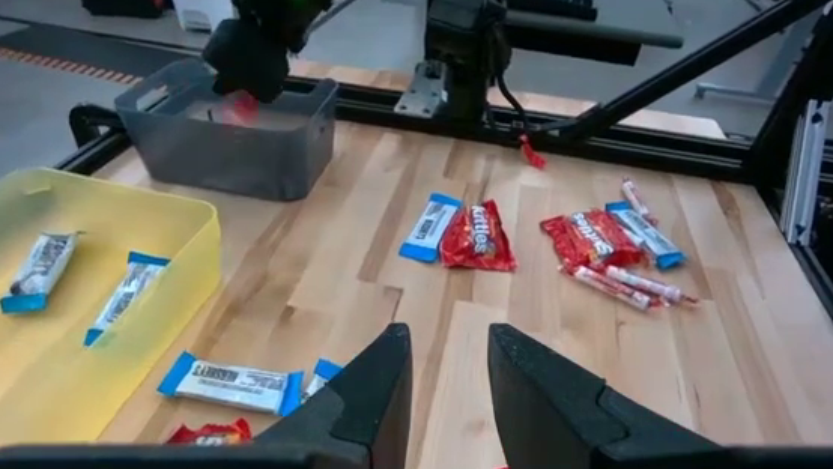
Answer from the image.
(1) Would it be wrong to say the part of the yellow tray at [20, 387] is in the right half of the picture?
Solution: yes
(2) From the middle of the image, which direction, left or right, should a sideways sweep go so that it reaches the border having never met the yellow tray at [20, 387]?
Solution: right
